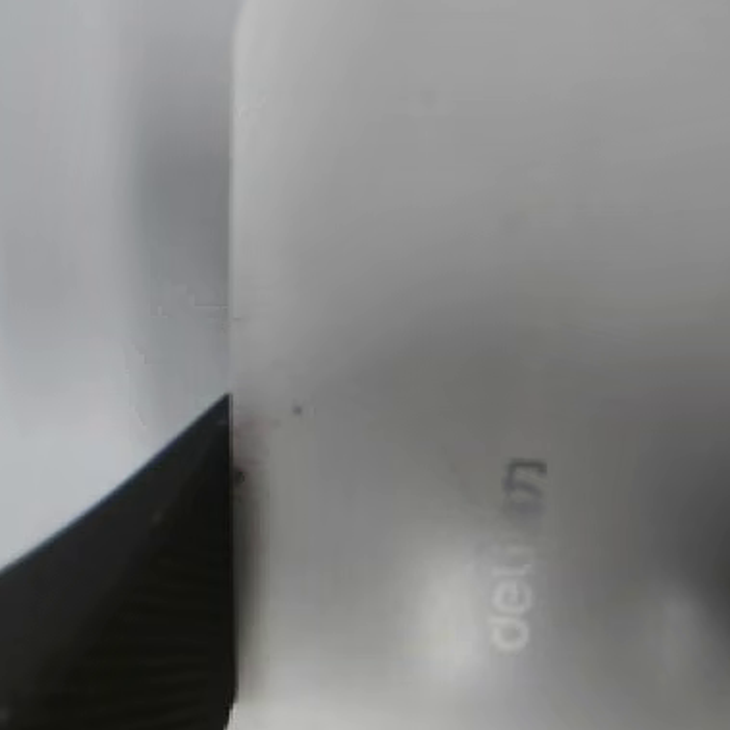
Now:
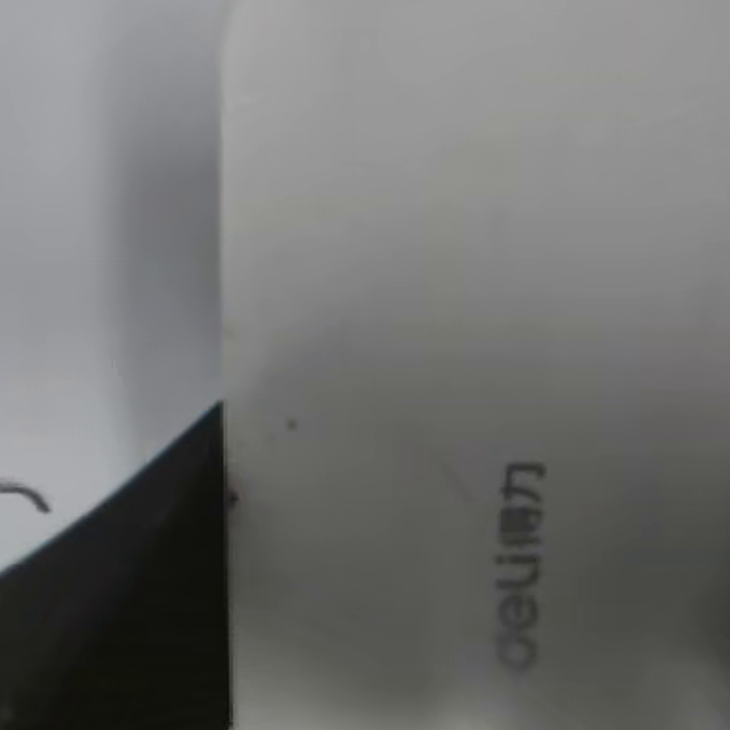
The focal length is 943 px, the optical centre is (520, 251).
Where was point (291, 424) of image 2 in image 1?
moved
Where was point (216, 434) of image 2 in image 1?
on the gripper
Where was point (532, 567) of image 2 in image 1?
moved
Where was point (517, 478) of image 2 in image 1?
moved
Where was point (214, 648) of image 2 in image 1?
on the gripper
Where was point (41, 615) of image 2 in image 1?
on the gripper
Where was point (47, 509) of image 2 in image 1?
out of view
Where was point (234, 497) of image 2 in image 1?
on the gripper
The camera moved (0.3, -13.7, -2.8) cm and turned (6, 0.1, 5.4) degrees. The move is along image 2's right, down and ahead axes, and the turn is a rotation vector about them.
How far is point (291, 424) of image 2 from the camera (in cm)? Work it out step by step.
Same point in image 1: it moved, so can't triangulate
Depth by eye ≈ 9.3 cm
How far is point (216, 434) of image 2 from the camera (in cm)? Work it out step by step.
Same point in image 1: it moves with the camera, so can't triangulate
Depth by eye ≈ 10.2 cm
